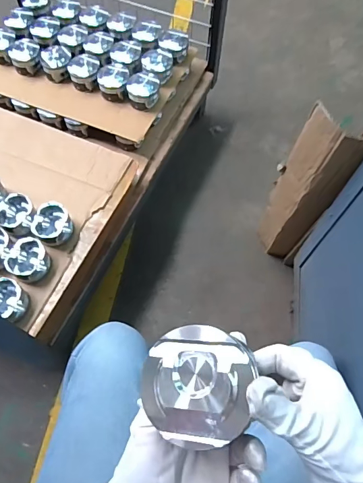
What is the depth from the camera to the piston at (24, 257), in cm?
86.0
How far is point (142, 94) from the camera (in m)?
1.013
